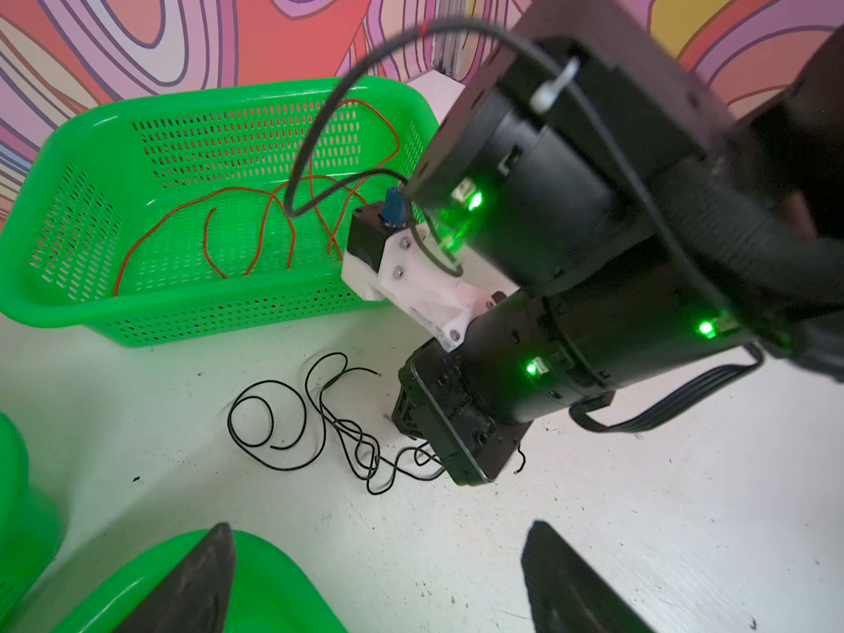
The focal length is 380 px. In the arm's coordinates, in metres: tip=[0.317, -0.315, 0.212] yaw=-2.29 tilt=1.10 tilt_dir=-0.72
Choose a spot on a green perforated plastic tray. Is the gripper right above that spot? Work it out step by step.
Green perforated plastic tray: pixel (299, 624)
Where the gripper would land: (373, 598)
Error right in the image: about -0.035 m
Error up in the image: about -0.013 m
Image right, in the arm's axes = (cos(yaw), sin(yaw)) = (cos(-2.29), sin(-2.29)) = (-0.659, -0.752)
Image up, in the arm's axes = (-sin(yaw), cos(yaw)) = (0.752, -0.659)
Move = error right * image right + error up * image up = -0.035 * (-0.659, -0.752) + (-0.013) * (0.752, -0.659) = (0.013, 0.035) m
Target = tip + move = (0.317, -0.315) + (0.013, 0.035) = (0.330, -0.280) m
Distance to move = sqrt(0.013^2 + 0.035^2) = 0.037 m
Lined up (within 0.02 m)? 0.037 >= 0.02, so no
